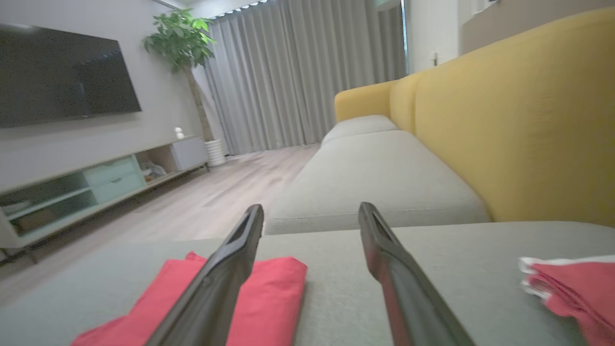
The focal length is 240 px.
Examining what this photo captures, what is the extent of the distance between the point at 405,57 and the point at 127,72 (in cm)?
326.3

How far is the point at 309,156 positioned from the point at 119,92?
6.632 ft

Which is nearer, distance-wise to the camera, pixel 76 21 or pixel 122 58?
pixel 76 21

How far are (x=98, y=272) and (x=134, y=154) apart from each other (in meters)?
2.145

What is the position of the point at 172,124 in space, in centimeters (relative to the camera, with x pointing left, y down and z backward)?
(171.5, -85.3, -297.4)

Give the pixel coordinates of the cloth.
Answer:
(572, 286)

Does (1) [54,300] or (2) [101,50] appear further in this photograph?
(2) [101,50]

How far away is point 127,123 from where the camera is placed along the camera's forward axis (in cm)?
239.3

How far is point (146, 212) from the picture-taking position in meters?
1.989

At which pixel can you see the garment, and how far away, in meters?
(268, 293), 0.247 meters

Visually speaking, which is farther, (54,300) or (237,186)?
(237,186)

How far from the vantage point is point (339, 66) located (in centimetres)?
328.1

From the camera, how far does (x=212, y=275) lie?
0.233ft

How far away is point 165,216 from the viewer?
181.3 centimetres

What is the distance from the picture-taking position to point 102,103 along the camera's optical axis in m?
2.095

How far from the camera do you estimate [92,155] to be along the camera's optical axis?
2.053 metres

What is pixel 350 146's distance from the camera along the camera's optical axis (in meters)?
1.130

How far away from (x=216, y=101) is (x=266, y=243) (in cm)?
398.7

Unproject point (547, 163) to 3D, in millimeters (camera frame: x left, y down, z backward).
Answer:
(-434, -52, -412)
